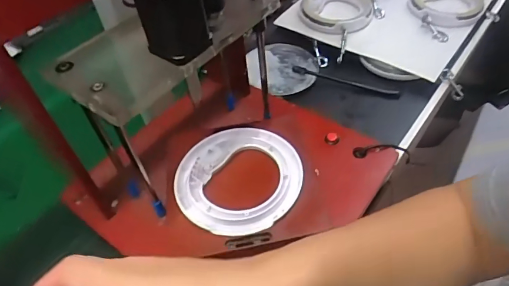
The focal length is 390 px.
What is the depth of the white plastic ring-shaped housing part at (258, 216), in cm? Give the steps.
Opposite edges: (173, 181), (303, 181)
Real size ≈ 14.0 cm
Size in the image = 303 - 173 = 130 px
Depth = focal length * real size / size in the image = 390 * 14.0 / 130 = 42.0 cm
